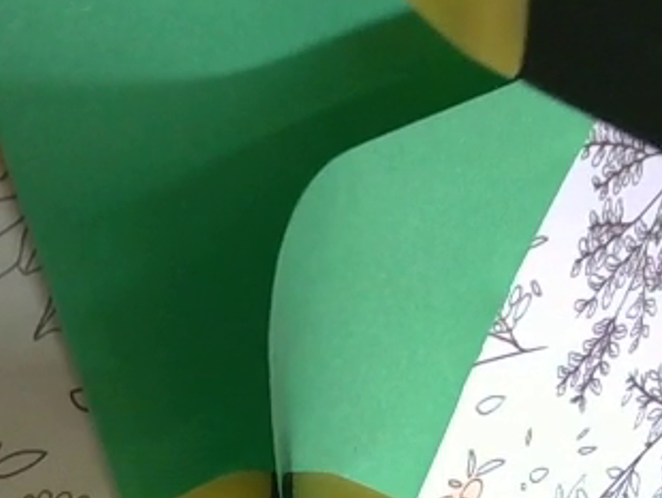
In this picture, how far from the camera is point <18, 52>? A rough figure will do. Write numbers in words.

Three inches.

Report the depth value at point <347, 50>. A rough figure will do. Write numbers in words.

Four inches.

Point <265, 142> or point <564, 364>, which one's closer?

Point <265, 142>.

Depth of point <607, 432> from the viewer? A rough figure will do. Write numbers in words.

Six inches.

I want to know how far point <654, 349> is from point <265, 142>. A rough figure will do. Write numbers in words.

Four inches.

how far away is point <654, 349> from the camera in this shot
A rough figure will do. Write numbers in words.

Seven inches.

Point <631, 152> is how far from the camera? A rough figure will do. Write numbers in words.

Six inches.

